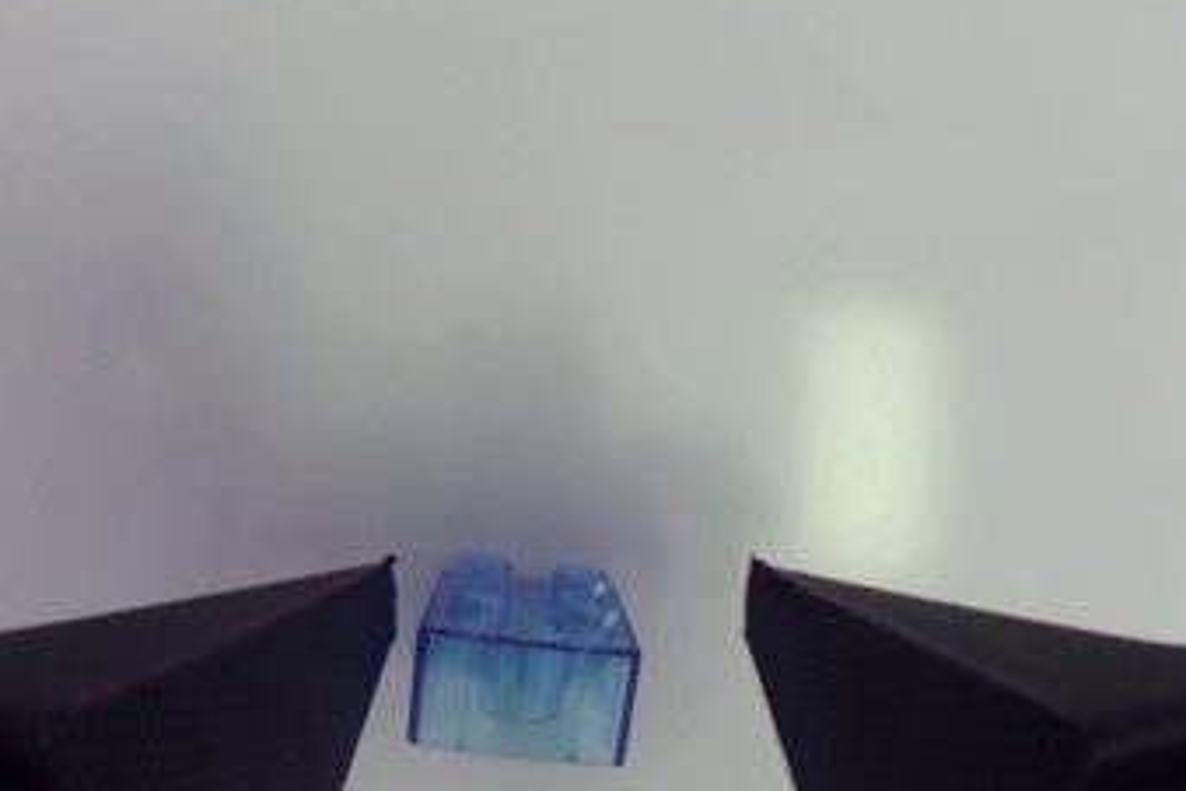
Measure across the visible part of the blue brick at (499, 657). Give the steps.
True size ≈ 2.9 cm
Edge pixels: (418, 648), (634, 672)
Apparent size = √((634 - 418)² + (672 - 648)²) = 217 px
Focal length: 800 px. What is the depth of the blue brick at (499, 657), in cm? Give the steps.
Distance = focal length × true size / apparent size = 800 × 2.9 / 217 = 10.7 cm
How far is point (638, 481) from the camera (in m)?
0.14
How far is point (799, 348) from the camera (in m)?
0.14
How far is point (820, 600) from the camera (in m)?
0.09
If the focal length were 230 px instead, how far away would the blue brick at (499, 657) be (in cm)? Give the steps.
Distance = focal length × true size / apparent size = 230 × 2.9 / 217 = 3.1 cm
